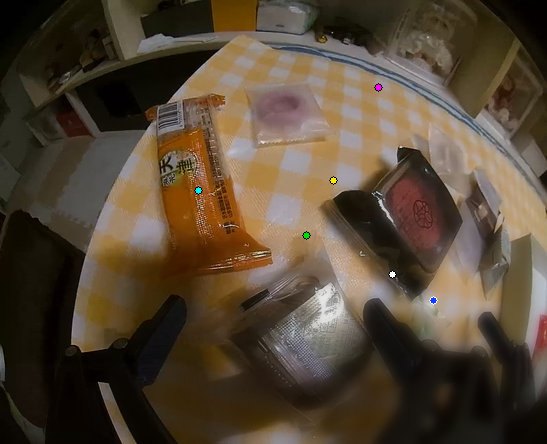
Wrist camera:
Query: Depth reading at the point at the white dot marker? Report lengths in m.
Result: Somewhere near 0.118 m.
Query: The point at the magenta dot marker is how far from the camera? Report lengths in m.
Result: That's 0.193 m.
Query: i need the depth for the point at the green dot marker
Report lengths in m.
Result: It's 0.132 m away.
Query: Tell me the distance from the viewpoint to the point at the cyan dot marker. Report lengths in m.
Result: About 0.133 m.
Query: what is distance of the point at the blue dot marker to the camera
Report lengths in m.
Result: About 0.117 m.
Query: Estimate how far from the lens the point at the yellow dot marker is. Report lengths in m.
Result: It's 0.144 m away.
